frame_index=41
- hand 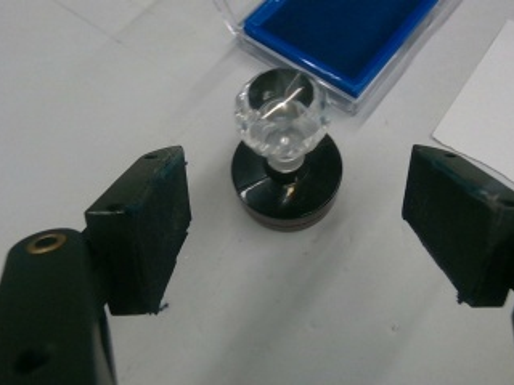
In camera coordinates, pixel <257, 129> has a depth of 12.3 cm.
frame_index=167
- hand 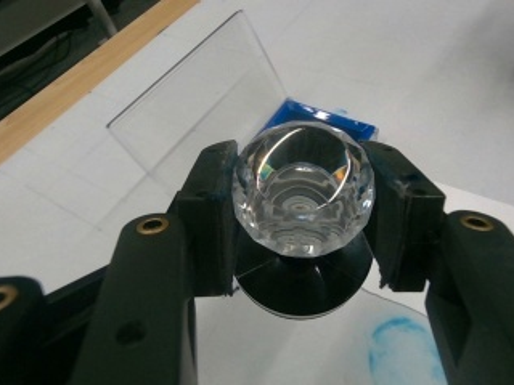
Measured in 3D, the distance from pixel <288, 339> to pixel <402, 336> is 6.7 cm.
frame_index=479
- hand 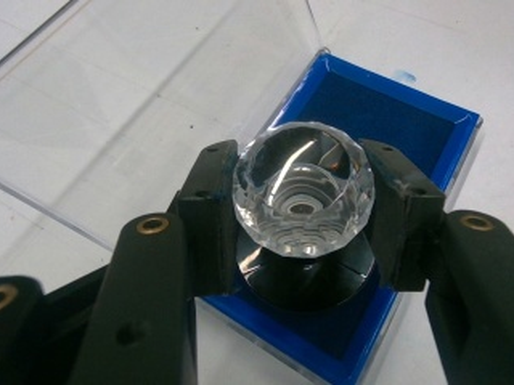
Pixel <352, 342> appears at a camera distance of 12.3 cm.
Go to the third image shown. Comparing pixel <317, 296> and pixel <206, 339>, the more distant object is pixel <206, 339>.
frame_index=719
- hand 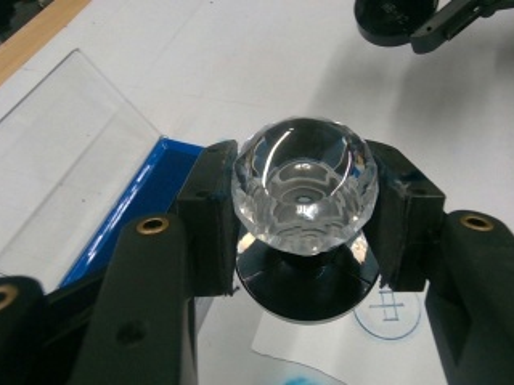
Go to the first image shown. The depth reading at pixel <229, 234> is 17.8 cm.
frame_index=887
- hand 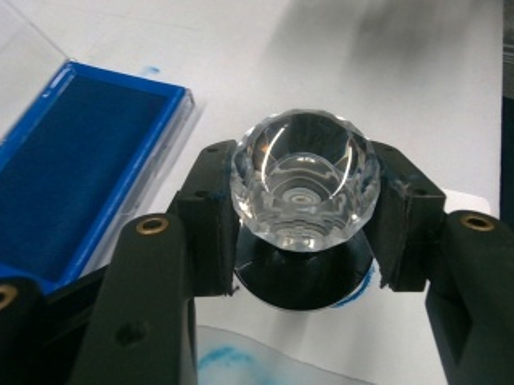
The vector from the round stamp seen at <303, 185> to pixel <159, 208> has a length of 12.0 cm.
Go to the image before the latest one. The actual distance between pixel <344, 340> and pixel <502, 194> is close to 14.9 cm.
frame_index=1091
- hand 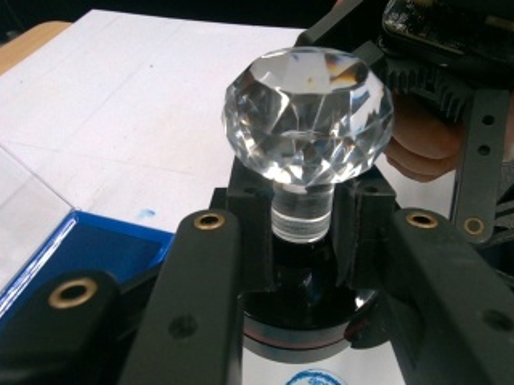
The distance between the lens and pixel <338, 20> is 12.9 cm.
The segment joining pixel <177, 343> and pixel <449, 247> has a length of 5.1 cm.
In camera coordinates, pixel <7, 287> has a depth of 21.7 cm.
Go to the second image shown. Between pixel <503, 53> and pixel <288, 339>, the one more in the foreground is pixel <288, 339>.
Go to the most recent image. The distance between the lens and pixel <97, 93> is 38.4 cm.
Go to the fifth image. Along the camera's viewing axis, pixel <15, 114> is 23.4 cm out.
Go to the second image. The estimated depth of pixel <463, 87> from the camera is 30.3 cm.
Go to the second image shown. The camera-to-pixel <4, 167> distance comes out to 34.9 cm.
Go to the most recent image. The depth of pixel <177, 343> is 4.7 cm.
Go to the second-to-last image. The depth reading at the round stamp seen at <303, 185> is 9.3 cm.
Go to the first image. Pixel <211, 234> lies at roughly 17.9 cm from the camera.
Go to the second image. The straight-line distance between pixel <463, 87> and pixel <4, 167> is 43.8 cm.
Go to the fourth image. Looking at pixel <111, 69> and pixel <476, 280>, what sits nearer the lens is pixel <476, 280>.
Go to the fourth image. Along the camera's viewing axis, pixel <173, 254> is 7.0 cm out.
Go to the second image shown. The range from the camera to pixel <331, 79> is 34.0 cm.
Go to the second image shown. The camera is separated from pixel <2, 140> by 40.5 cm.
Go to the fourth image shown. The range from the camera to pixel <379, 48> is 33.0 cm.
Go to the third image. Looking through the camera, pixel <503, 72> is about 18.0 cm away.
